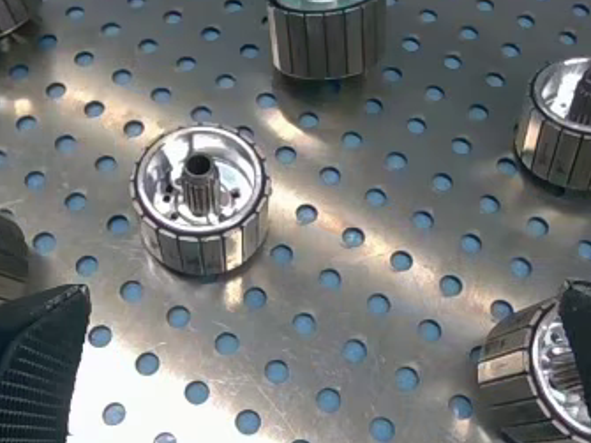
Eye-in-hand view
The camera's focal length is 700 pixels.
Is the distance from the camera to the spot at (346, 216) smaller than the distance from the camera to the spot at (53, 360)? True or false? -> False
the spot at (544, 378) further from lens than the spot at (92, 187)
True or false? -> False
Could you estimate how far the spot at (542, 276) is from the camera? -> It's about 21.6 cm away.
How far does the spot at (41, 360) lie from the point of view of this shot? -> Looks like 8.1 cm.
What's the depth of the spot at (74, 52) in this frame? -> Around 24.7 cm.
